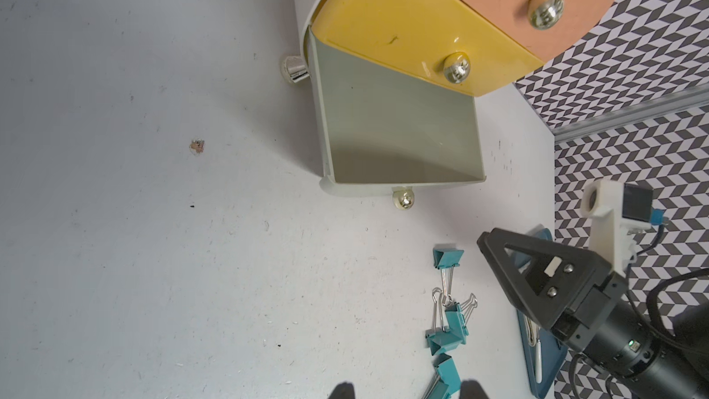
Input: Estimate how much forward motion is left before the fingertips come level with the blue binder clip @ <443, 388>.
Output: The blue binder clip @ <443, 388>: 8 in.
Input: gripper to the blue binder clip @ <443, 388>: go left or go right?
Output: Pretty sure it's right.
Input: find the forward offset of the yellow drawer @ <389, 16> from the fingertips along the approach axis
Output: 7 in from the fingertips.
